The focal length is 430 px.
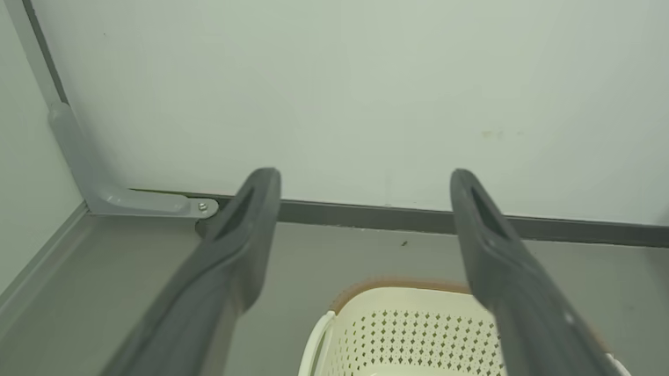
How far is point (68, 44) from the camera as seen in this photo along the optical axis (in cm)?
65.9

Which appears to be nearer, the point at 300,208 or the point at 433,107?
the point at 433,107

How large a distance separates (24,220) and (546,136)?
790 millimetres

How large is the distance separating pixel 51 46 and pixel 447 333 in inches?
28.10

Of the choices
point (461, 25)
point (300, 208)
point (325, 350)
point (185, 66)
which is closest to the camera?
point (325, 350)

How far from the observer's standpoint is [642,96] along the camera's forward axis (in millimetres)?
557

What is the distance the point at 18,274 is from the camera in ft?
2.137

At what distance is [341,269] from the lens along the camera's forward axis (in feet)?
2.372

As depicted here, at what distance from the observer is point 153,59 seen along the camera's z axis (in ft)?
2.139

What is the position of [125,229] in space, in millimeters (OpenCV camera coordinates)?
(-385, 77, 817)

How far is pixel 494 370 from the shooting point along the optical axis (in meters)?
0.548

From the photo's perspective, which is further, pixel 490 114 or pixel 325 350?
pixel 490 114

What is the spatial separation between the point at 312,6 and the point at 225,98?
0.677 feet

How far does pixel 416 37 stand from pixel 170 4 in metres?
0.343

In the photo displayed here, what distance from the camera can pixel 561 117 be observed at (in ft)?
1.968

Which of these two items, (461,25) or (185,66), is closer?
(461,25)

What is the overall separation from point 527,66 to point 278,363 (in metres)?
0.531

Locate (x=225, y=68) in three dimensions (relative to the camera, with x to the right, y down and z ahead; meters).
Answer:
(-0.160, -0.179, 0.641)

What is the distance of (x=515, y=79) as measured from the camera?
0.577m

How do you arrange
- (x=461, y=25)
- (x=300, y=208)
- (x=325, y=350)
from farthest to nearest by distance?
(x=300, y=208)
(x=461, y=25)
(x=325, y=350)

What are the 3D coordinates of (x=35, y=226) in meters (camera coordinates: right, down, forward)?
(-0.455, 0.059, 0.674)

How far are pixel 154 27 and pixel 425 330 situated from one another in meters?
0.562

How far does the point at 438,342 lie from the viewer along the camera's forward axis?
54.2 cm
